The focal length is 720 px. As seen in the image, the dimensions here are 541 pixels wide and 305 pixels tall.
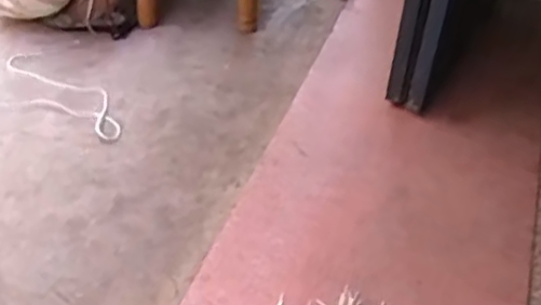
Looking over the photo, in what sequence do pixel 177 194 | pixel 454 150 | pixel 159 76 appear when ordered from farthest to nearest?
pixel 159 76
pixel 454 150
pixel 177 194

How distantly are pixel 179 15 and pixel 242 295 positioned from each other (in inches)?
40.97

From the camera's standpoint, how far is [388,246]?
1.251 meters

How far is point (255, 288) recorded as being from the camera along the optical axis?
3.800 ft

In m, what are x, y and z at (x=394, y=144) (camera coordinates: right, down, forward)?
(0.251, -0.016, 1.465)

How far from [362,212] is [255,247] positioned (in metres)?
0.220

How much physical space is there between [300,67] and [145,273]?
2.194 feet

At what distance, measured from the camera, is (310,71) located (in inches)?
64.53

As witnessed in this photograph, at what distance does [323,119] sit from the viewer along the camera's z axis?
1500mm

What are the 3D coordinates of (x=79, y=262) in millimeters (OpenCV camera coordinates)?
(-328, 188, 1221)

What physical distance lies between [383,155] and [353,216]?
0.556 ft

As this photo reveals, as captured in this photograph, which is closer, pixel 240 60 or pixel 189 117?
pixel 189 117

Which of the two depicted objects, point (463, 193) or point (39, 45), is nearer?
point (463, 193)

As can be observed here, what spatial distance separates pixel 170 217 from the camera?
1.302 m

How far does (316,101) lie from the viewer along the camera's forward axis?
1.553 m

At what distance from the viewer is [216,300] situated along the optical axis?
113.4cm

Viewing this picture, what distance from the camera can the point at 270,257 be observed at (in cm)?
121.5

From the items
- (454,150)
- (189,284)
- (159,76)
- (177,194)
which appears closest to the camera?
(189,284)

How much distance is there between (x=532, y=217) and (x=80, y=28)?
3.716 ft

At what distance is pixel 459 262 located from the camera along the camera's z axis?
1.214 metres

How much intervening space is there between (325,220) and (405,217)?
144 mm

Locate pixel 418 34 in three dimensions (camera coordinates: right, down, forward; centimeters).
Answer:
(29.6, -23.7, 145.6)

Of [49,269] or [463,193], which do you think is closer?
[49,269]
